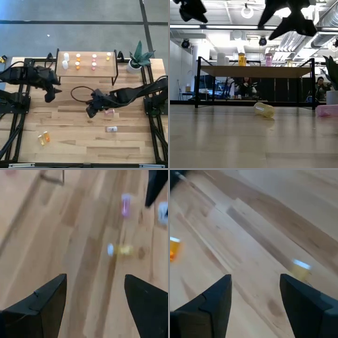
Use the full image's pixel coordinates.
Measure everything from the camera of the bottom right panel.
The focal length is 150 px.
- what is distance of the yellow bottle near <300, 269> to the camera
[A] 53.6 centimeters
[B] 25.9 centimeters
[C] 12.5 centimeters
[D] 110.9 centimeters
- B
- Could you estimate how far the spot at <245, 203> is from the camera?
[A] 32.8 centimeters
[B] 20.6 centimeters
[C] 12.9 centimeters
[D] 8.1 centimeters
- A
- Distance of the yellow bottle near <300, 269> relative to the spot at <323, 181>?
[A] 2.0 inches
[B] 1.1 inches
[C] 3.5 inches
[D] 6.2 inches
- D
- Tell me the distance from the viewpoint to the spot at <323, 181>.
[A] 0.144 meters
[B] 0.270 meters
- B
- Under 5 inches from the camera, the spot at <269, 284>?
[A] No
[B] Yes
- A
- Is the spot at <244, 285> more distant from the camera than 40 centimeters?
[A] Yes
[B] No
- B
